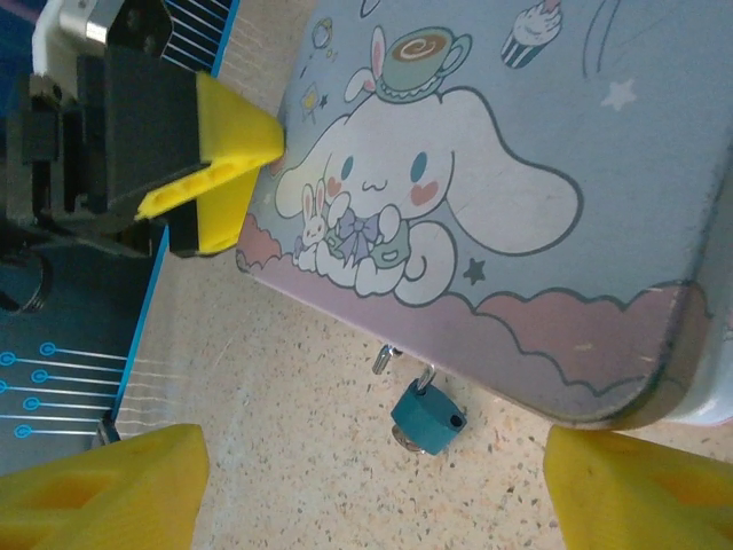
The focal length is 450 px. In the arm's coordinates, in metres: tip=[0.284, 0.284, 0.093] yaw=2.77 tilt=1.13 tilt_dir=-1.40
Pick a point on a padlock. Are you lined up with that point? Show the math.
Padlock: pixel (428, 421)
Going straight down, the gripper lands at: (407, 448)
Error right in the image ≈ -0.041 m, ignoring height (the point only appears right of the landing spot because of the viewpoint)
Error up in the image ≈ 0.014 m
Image right, in the arm's axes = (cos(yaw), sin(yaw)) = (cos(2.77), sin(2.77)) = (-0.932, 0.363)
Image up, in the arm's axes = (-sin(yaw), cos(yaw)) = (-0.363, -0.932)
Move = error right × image right + error up × image up = -0.041 × (-0.932, 0.363) + 0.014 × (-0.363, -0.932) = (0.033, -0.028) m
Target = tip + move = (0.284, 0.284) + (0.033, -0.028) = (0.317, 0.256) m
Distance to move = √(0.033² + (-0.028)²) = 0.043 m
Lined up (within 0.02 m)? 0.043 ≥ 0.02, so no
